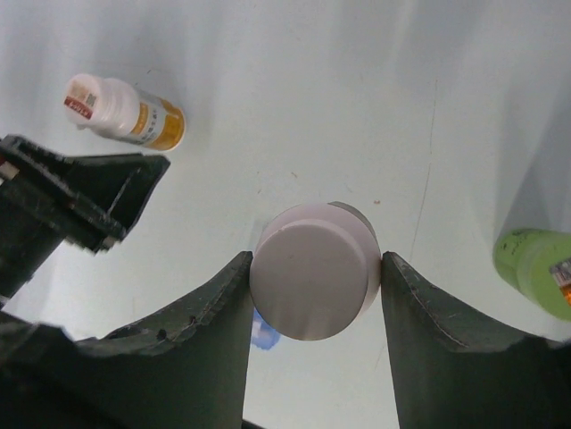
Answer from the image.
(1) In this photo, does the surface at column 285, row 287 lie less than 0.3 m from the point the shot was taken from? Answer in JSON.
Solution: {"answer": true}
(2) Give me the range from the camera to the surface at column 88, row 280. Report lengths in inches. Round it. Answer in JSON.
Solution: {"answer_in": 17}
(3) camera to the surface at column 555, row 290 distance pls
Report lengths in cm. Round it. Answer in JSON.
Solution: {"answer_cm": 20}
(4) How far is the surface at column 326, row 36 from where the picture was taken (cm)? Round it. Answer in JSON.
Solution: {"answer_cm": 35}
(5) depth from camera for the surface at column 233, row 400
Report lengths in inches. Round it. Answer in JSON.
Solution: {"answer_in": 4}
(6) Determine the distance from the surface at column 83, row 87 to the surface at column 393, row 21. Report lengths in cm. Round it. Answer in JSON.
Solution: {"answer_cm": 26}
